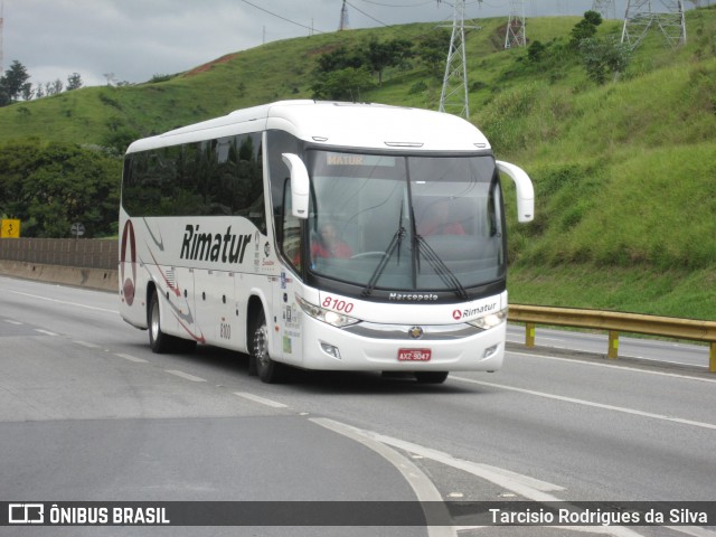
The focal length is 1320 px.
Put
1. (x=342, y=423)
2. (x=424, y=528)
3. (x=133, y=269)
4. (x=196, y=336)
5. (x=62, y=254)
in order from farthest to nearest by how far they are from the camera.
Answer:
(x=62, y=254) > (x=133, y=269) > (x=196, y=336) > (x=342, y=423) > (x=424, y=528)

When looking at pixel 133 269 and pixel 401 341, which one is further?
pixel 133 269

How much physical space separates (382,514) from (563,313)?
45.2ft

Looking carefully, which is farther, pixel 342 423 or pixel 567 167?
pixel 567 167

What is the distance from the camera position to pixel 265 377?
623 inches

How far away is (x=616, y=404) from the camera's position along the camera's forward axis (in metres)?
14.0

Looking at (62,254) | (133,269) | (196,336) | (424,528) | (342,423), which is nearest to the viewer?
(424,528)

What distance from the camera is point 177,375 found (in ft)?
55.6

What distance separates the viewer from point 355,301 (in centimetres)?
1424

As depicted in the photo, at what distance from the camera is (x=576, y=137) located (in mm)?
52906

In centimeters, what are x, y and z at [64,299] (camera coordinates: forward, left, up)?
(4075, 908, -95)

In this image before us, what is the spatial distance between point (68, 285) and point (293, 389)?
39549mm

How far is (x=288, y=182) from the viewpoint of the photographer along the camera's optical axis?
1498cm

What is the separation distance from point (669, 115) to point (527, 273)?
10.2 meters

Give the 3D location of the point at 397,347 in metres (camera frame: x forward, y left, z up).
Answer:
(14.25, -0.43, -0.85)

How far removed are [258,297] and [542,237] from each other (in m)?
29.6

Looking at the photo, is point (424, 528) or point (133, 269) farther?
point (133, 269)

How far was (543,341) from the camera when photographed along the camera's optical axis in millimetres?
25688

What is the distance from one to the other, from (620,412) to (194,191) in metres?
7.91

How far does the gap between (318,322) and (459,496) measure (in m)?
5.94

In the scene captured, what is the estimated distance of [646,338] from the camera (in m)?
29.2

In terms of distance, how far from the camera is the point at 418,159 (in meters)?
15.0

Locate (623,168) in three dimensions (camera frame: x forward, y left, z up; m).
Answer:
(44.44, -8.96, 3.38)
